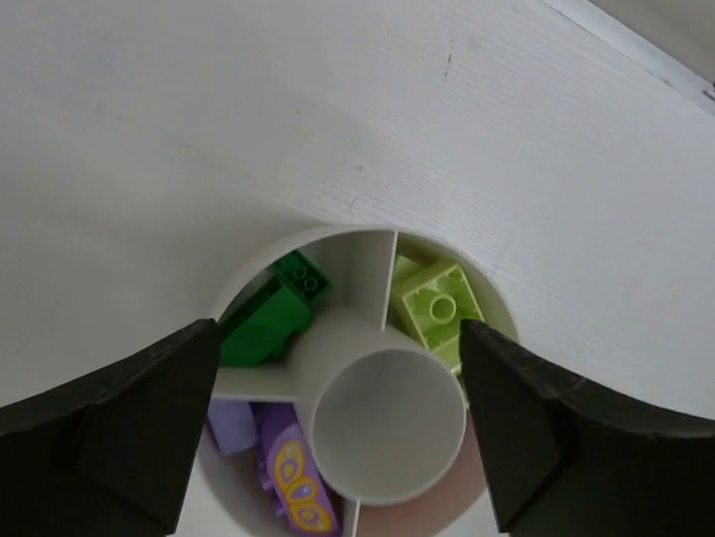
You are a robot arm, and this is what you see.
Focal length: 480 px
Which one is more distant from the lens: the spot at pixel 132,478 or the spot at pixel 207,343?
spot at pixel 207,343
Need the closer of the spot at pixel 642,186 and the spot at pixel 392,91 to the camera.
spot at pixel 392,91
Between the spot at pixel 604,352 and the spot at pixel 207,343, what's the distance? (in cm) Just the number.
30.7
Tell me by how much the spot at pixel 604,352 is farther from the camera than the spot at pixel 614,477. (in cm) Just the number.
28.5
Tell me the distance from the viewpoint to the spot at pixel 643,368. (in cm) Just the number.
35.9
